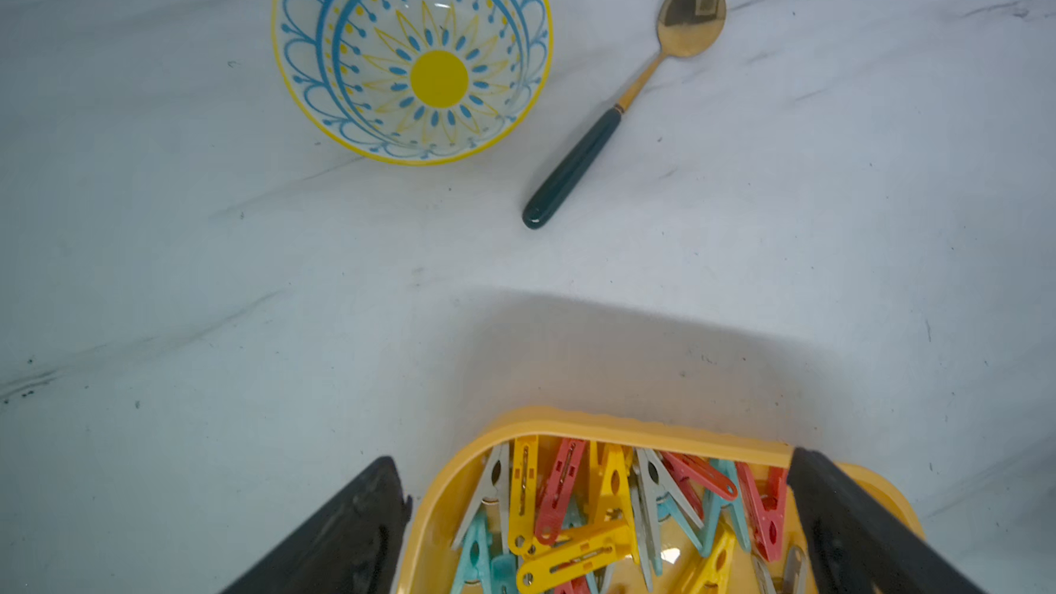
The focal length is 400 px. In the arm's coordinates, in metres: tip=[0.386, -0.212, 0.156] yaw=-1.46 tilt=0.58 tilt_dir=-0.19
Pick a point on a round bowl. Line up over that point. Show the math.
Round bowl: pixel (308, 29)
Spot straight below the gripper: (537, 357)
Error right in the image ≈ -0.110 m
Error up in the image ≈ 0.152 m
Image right, in the arm's axes = (cos(yaw), sin(yaw)) = (cos(-1.46), sin(-1.46)) = (0.111, -0.994)
Image up, in the arm's axes = (-sin(yaw), cos(yaw)) = (0.994, 0.111)
Move = error right · image right + error up · image up = -0.110 · (0.111, -0.994) + 0.152 · (0.994, 0.111) = (0.139, 0.126) m
New position = tip + move = (0.386, -0.212) + (0.139, 0.126) = (0.525, -0.086) m
Distance to move = √(0.139² + 0.126²) = 0.188 m
Lined up already (within 0.02 m)? 0.188 ≥ 0.02, so no
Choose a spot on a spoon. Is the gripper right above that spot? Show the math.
Spoon: pixel (620, 103)
Spot straight below the gripper: (537, 357)
Error right in the image ≈ 0.050 m
Error up in the image ≈ 0.142 m
Image right, in the arm's axes = (cos(yaw), sin(yaw)) = (cos(-1.46), sin(-1.46)) = (0.111, -0.994)
Image up, in the arm's axes = (-sin(yaw), cos(yaw)) = (0.994, 0.111)
Move = error right · image right + error up · image up = 0.050 · (0.111, -0.994) + 0.142 · (0.994, 0.111) = (0.147, -0.034) m
New position = tip + move = (0.386, -0.212) + (0.147, -0.034) = (0.533, -0.246) m
Distance to move = √(0.147² + (-0.034)²) = 0.151 m
Lined up (within 0.02 m)? 0.151 ≥ 0.02, so no
